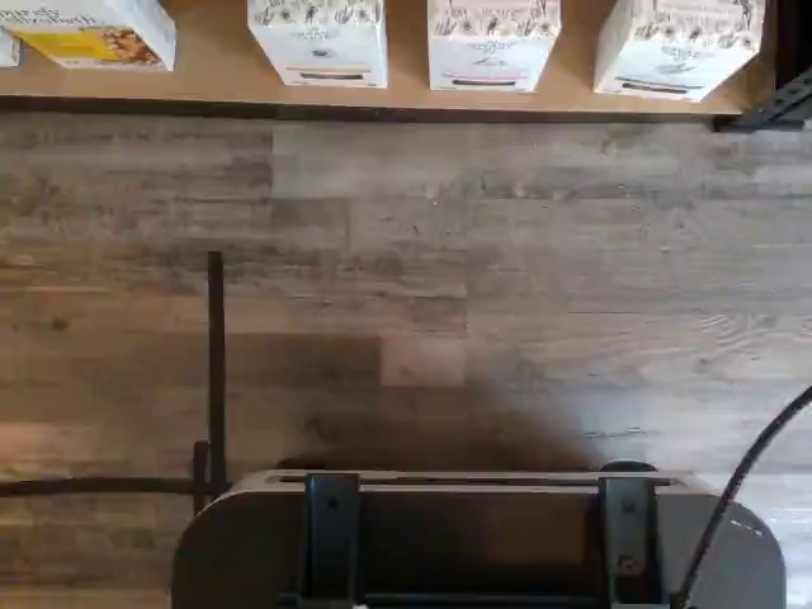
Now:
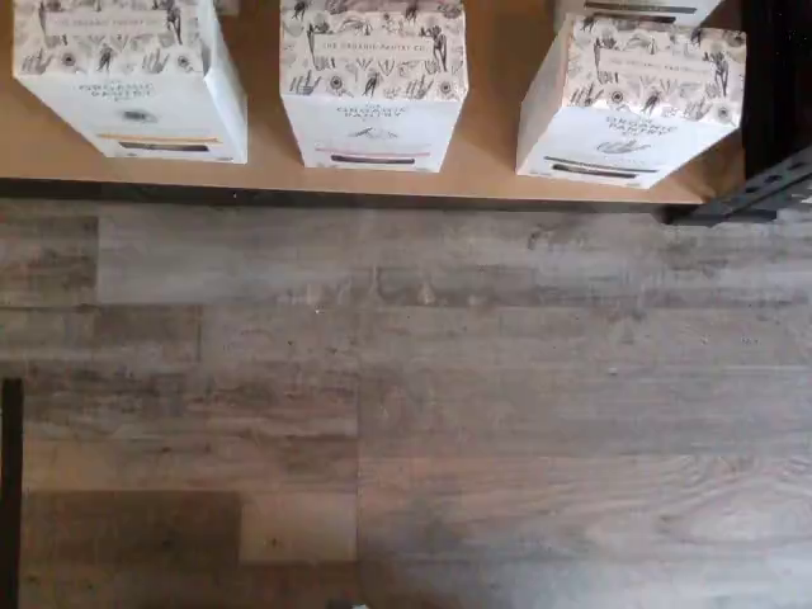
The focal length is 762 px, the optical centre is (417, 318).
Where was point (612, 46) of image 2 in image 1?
out of view
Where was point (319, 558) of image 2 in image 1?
[437, 385]
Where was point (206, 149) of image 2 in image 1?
[361, 77]
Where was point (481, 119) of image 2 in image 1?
[566, 49]
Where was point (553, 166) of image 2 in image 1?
[623, 85]
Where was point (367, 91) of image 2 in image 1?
[488, 32]
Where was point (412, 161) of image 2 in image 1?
[514, 83]
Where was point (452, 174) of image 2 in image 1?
[544, 93]
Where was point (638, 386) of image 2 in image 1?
[686, 261]
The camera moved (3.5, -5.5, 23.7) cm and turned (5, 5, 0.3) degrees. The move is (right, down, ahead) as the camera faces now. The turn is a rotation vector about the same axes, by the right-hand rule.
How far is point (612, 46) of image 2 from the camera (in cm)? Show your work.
Match in image 1: out of view, so can't triangulate
Depth by eye: about 50.3 cm
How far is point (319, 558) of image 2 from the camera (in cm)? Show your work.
Match in image 1: (437, 385)
Lens distortion: small
Without the rotation = (437, 385) rotated by (-5, -5, -0.3) degrees = (371, 453)
Shift in y = 453 - 558 = -105 px
Pixels from centre = 453 - 318 = 135 px
Depth = (focal length * move down - pixels from centre * move ahead) / shift = (762 * (-5.5) - 135 * 23.7) / (-105) = (-4191 - 3199.5) / (-105) = -7390.5 / (-105) = 70.4 cm
